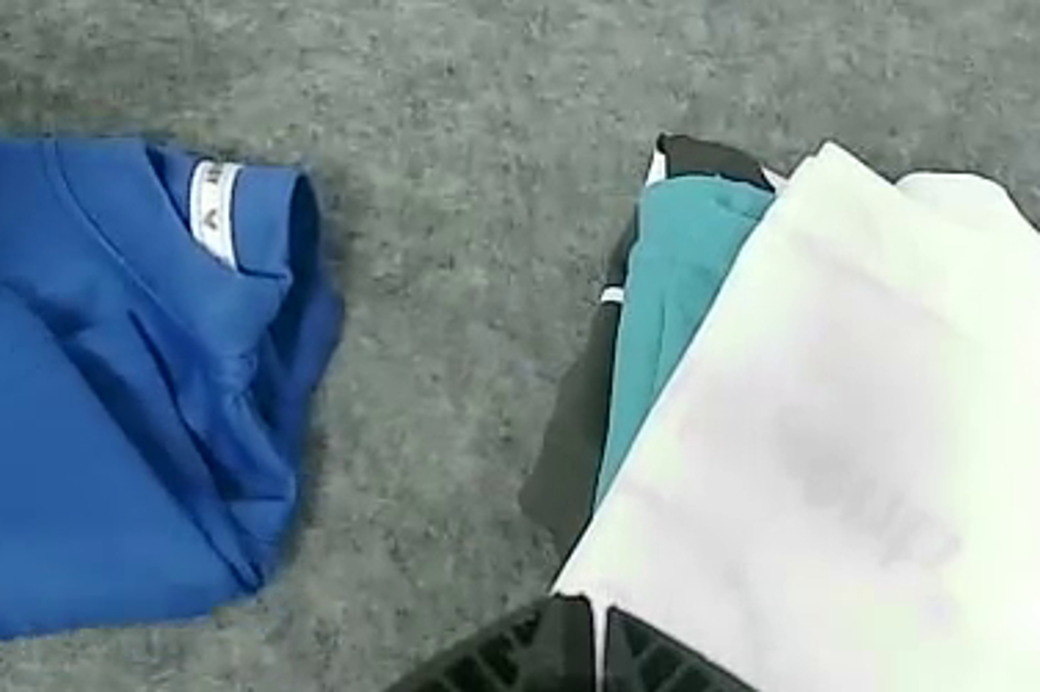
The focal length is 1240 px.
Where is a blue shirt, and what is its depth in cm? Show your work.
Location: (51, 348)
Endpoints: (55, 141), (55, 629)
Size in the image = 629 - 141 = 488 px
Actual size ≈ 12.2 cm
Depth = focal length * actual size / size in the image = 1240 * 12.2 / 488 = 31.0 cm
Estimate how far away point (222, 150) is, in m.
0.343
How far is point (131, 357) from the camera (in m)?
0.311
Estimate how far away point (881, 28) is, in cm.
40.2
